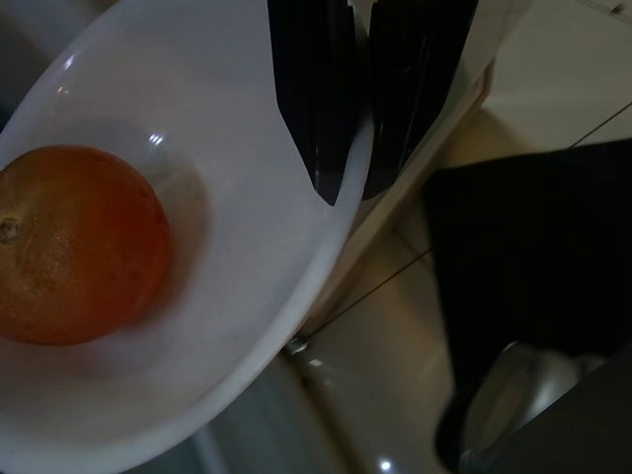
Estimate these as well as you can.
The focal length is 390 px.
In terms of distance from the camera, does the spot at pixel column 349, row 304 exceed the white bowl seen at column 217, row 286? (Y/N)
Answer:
Y.
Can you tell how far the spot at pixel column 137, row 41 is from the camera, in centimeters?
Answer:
15.6 centimeters, roughly.
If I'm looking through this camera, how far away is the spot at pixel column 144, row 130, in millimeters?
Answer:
The depth is 171 millimeters.
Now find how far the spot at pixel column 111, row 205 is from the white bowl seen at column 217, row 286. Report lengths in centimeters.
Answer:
About 4.1 centimeters.
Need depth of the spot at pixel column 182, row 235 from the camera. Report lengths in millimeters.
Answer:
145 millimeters, roughly.
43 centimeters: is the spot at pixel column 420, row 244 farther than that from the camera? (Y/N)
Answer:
Y.
